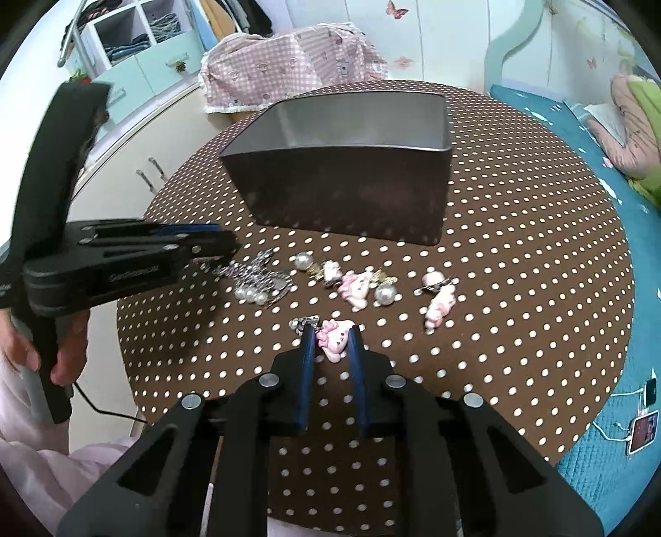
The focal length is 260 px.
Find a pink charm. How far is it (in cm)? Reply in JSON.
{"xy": [354, 288], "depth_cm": 14.1}
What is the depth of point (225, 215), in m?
0.218
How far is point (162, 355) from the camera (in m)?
0.147
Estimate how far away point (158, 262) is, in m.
0.097
